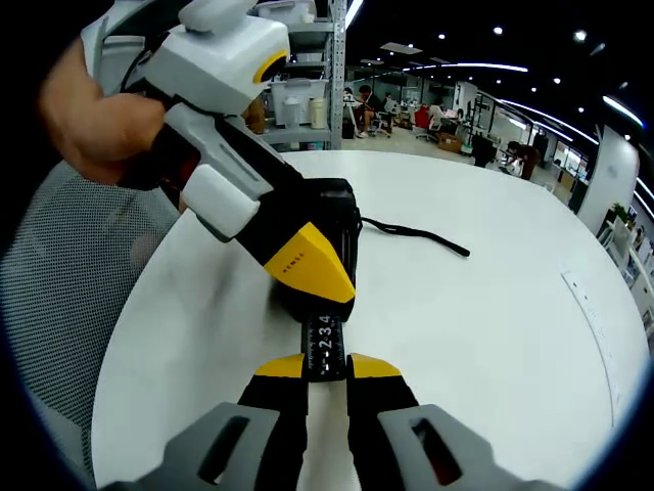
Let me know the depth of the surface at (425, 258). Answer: about 20.3 centimetres
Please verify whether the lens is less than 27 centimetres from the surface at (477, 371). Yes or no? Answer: yes
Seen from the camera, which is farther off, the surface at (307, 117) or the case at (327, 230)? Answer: the surface at (307, 117)
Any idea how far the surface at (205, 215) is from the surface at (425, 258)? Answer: about 19.3 centimetres
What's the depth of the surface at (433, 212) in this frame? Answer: about 27.4 centimetres
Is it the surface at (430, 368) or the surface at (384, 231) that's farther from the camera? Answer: the surface at (384, 231)
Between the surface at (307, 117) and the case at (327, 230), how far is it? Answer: about 103.0 centimetres
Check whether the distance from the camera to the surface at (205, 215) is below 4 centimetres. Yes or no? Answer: no
